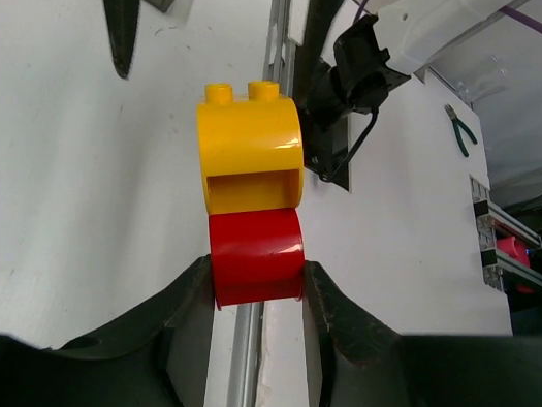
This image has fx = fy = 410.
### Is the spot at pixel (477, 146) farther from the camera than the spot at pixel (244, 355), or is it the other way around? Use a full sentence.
Comparing the spot at pixel (477, 146) with the spot at pixel (244, 355), the object at greater depth is the spot at pixel (477, 146).

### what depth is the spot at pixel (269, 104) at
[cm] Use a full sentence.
Along the camera's viewing axis, the spot at pixel (269, 104) is 13.0 centimetres out.

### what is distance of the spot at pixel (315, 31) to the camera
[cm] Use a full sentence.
The image puts the spot at pixel (315, 31) at a depth of 14.4 centimetres.

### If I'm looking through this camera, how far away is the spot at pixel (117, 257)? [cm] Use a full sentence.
The estimated depth of the spot at pixel (117, 257) from the camera is 34.5 centimetres.

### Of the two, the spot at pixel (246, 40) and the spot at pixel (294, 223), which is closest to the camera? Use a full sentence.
Between the spot at pixel (246, 40) and the spot at pixel (294, 223), the one closer to the camera is the spot at pixel (294, 223).

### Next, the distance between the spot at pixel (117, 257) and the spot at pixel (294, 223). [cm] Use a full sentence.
The spot at pixel (117, 257) and the spot at pixel (294, 223) sit about 25.2 centimetres from each other.

